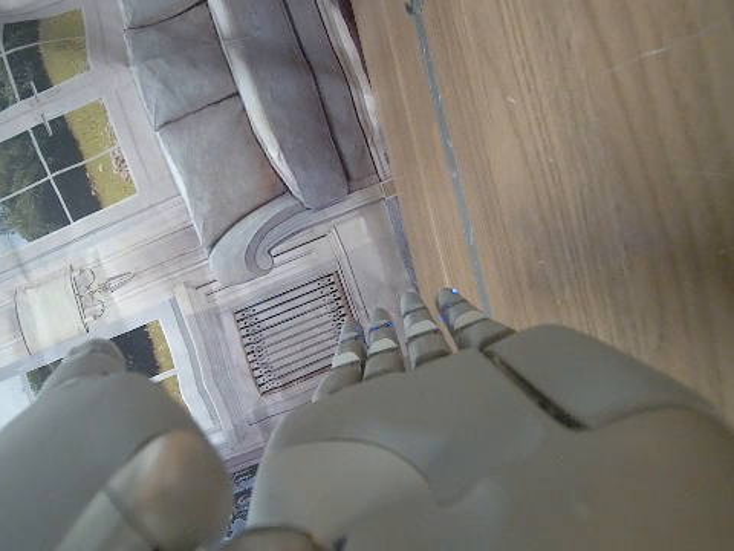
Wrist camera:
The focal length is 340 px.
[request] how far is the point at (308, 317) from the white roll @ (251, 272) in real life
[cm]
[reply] can't see any white roll
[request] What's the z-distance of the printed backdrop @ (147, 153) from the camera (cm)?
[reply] 52.0
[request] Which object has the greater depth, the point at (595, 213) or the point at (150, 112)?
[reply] point at (150, 112)
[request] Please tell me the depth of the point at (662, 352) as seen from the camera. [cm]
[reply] 13.7
